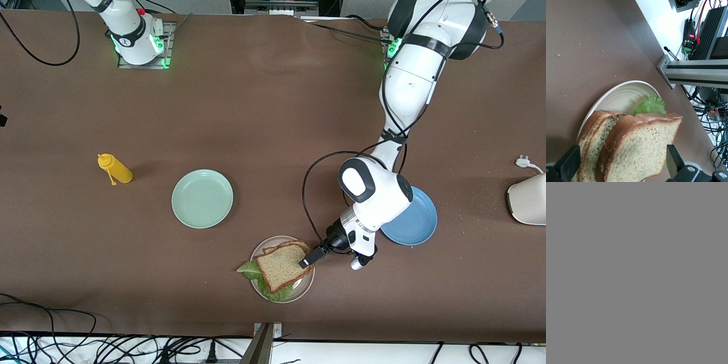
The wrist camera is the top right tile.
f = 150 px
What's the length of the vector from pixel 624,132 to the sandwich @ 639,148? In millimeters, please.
36

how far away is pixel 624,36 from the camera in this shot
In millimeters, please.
248

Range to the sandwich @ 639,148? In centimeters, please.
18.5

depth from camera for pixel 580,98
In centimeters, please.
20.1

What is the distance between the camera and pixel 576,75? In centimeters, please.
19.4

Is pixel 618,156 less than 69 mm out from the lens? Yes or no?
no

